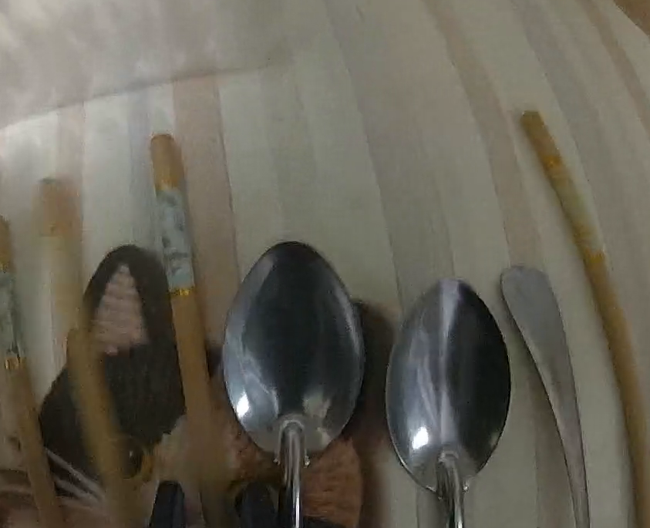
From the surface at 318,196 to the surface at 149,164 it is two inches.
Straight-line distance, the surface at 294,153 to the surface at 99,82: three inches.
From where the picture was taken, the surface at 159,101 is about six inches away.
As the crow flies, the surface at 411,83 to the surface at 159,101 is three inches.
The camera is separated from the surface at 473,388 by four inches.
As far as I can tell, the surface at 318,196 is five inches from the camera.
